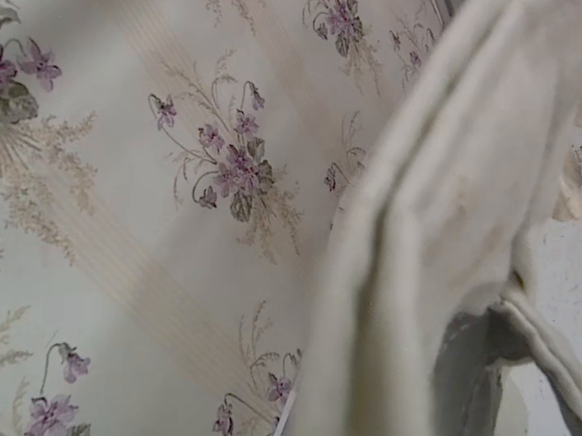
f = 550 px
**Question:** How far away does the surface at [227, 240] sit from the point where this was shot?
A: 249 mm
B: 421 mm
**Answer:** B: 421 mm

**Question:** How far away does the surface at [52, 367] sit from the point where this was shot?
A: 315 mm
B: 583 mm
C: 1080 mm
D: 170 mm
**Answer:** A: 315 mm

**Question:** How far away does the surface at [222, 373] sit from the point where this was shot?
A: 574 mm
B: 402 mm
**Answer:** B: 402 mm

**Question:** How far away does the surface at [579, 255] sit from the point where this was shot?
A: 372 mm
B: 600 mm
**Answer:** A: 372 mm

